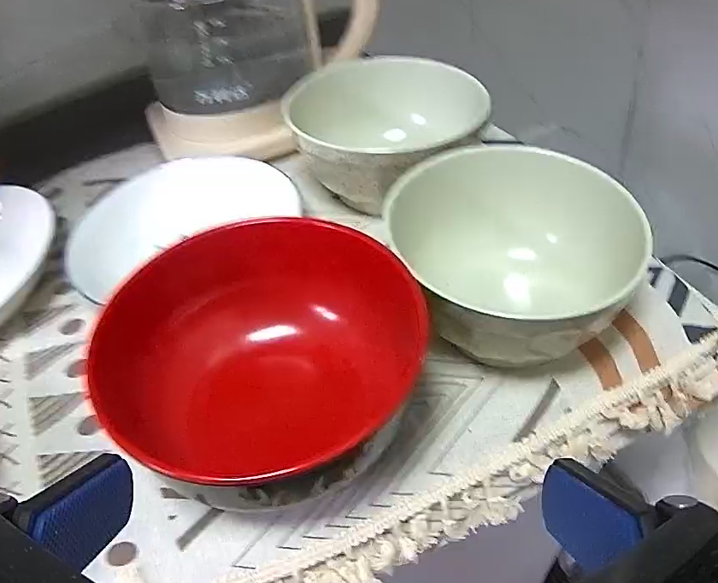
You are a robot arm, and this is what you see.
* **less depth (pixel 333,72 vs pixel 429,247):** pixel 429,247
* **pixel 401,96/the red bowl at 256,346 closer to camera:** red bowl at 256,346
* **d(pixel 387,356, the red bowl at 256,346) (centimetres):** 8
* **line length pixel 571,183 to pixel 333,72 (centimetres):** 22
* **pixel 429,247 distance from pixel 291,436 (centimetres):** 14
